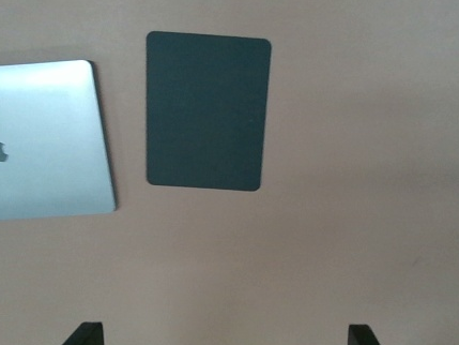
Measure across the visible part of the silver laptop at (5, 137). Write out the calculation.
Real span ≈ 21.1 cm
Edge pixels: (0, 67), (11, 217)
Span in the image = √((11 − 0)² + (217 − 67)²) = 150 px
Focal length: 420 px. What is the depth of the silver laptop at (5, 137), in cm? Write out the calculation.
Depth = focal length × real span ÷ span in the image = 420 × 21.1 ÷ 150 = 59.1 cm
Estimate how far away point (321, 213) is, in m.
0.62
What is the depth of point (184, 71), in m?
0.55
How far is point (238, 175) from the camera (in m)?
0.59
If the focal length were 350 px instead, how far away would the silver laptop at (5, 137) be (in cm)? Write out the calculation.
Depth = focal length × real span ÷ span in the image = 350 × 21.1 ÷ 150 = 49.2 cm
